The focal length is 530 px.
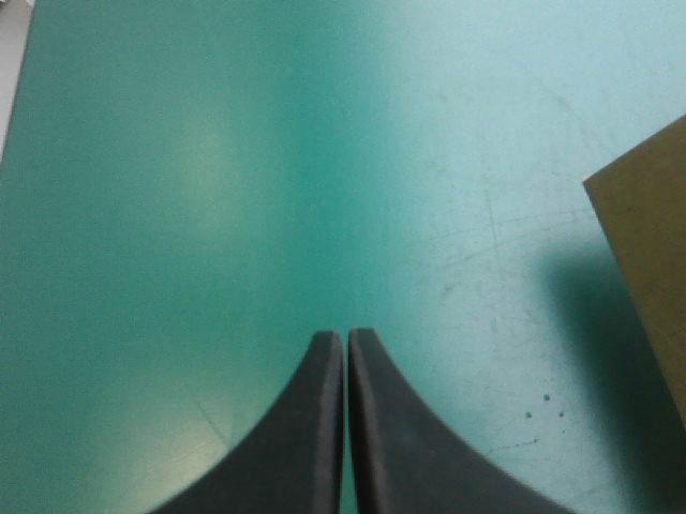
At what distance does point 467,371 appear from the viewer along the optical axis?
29.4cm

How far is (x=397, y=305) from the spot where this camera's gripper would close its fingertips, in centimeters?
19.3

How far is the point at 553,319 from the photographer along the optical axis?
293 millimetres

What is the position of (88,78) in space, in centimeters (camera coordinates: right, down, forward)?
(-18.8, -11.4, 40.1)

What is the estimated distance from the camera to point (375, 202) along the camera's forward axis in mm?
331

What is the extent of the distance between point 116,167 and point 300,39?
158 millimetres

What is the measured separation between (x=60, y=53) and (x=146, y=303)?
0.737 ft

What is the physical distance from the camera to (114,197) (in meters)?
0.359

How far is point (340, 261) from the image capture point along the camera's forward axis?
1.056ft

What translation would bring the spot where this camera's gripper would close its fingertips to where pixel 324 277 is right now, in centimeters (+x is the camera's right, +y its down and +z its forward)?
(-1.1, -0.3, 20.1)

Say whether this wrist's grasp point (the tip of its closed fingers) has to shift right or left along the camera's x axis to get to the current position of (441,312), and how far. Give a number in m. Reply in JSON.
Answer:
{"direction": "right", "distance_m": 0.057}

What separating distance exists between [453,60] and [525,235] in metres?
0.128

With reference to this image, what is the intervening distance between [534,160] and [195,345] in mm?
231

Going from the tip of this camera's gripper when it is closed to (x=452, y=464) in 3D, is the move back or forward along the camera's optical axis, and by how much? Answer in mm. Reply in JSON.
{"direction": "back", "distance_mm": 52}

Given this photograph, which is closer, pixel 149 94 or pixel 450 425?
pixel 450 425

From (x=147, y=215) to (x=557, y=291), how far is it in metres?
0.257

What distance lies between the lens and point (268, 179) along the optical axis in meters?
0.348

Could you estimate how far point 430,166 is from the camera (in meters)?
0.333

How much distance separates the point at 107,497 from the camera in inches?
11.42

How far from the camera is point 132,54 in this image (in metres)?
0.402

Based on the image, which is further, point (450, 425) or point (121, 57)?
point (121, 57)

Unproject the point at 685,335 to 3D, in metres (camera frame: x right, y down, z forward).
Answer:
(0.138, 0.042, 0.214)

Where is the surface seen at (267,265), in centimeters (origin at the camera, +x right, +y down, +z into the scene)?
(-4.4, 2.1, 32.9)
